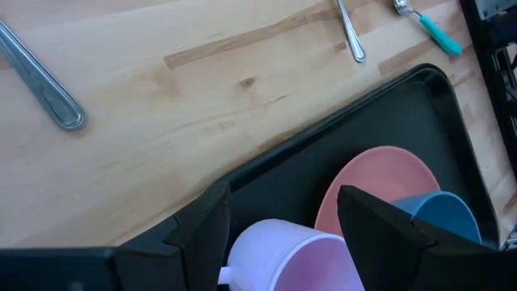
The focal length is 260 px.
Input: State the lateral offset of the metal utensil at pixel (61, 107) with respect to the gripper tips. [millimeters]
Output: 158 millimeters left, more or less.
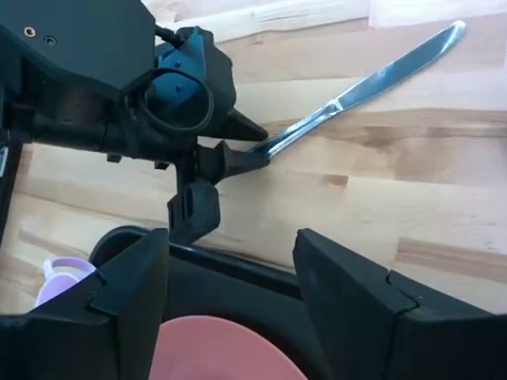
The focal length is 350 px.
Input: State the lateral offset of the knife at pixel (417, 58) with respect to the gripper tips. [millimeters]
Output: 160 millimeters right, more or less.
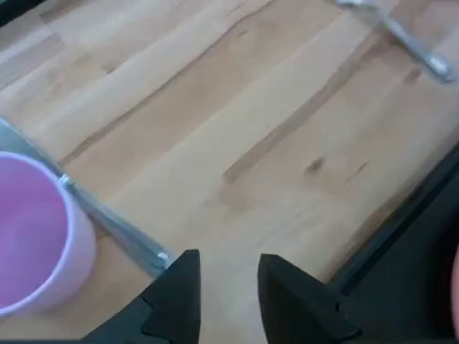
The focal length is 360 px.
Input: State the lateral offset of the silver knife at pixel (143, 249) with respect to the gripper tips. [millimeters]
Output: 52 millimeters left, more or less.
